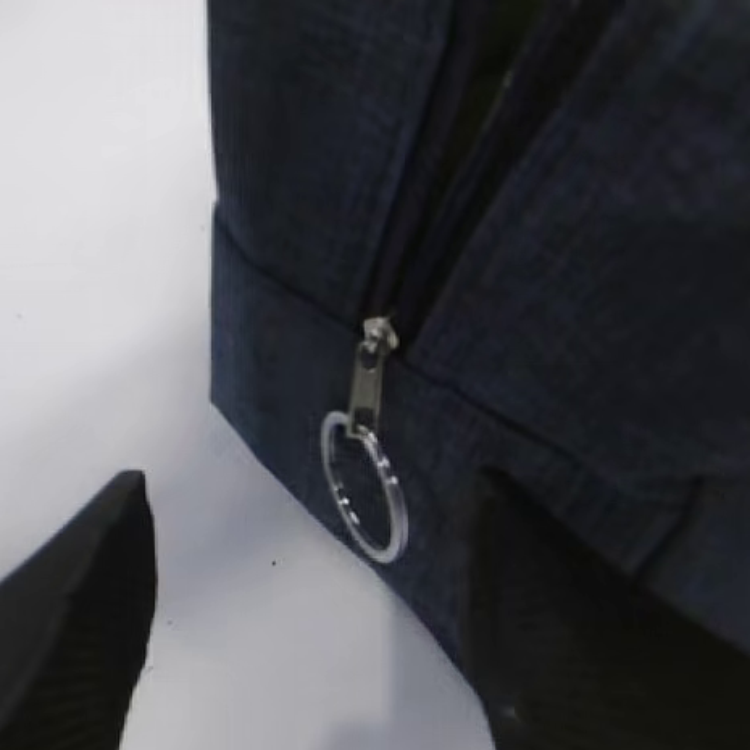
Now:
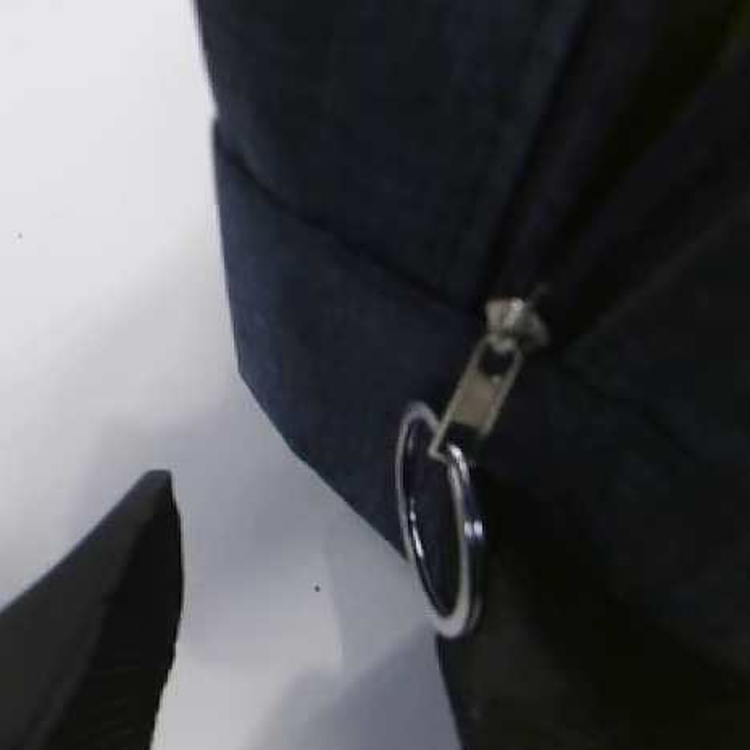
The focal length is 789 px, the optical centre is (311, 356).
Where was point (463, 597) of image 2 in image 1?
on the gripper
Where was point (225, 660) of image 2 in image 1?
[205, 623]
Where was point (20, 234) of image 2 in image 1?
[24, 313]
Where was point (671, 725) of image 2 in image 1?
on the gripper
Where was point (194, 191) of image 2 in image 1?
[169, 278]
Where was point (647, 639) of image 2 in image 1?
on the gripper
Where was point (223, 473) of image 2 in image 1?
[199, 488]
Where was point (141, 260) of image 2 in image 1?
[126, 331]
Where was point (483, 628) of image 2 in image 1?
on the gripper
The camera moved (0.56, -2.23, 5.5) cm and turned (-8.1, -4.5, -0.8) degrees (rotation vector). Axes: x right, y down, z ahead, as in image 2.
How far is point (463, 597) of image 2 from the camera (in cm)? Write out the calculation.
Same point in image 1: it moves with the camera, so can't triangulate
Depth ≈ 10.0 cm
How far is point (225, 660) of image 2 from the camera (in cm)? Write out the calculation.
Same point in image 1: (205, 623)
Lens distortion: small
Without the rotation = (205, 623) rotated by (8.1, 4.5, 0.8) degrees = (268, 501)
Parallax in y = 501 − 660 = -159 px
Pixels from centre = 501 − 356 = 145 px
Depth = (focal length × move down − pixels from centre × move ahead) / parallax = (789 × (-2.23) − 145 × 5.5) / (-159) = (-1759.47 − 797.5) / (-159) = -2556.97 / (-159) = 16.1 cm
